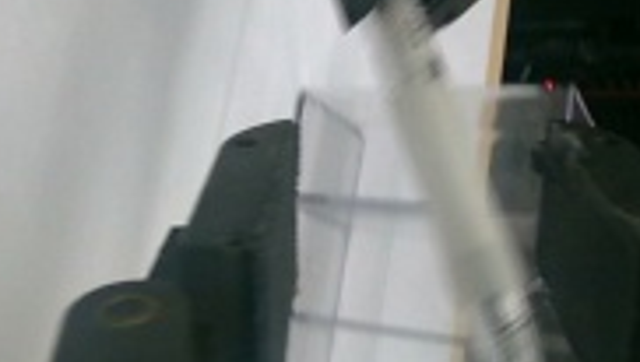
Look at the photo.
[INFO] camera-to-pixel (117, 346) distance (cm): 7
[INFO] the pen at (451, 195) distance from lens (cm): 13
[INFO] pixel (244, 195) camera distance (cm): 9
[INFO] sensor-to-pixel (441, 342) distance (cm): 23
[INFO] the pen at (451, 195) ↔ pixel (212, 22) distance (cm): 13
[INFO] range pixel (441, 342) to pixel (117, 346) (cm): 18
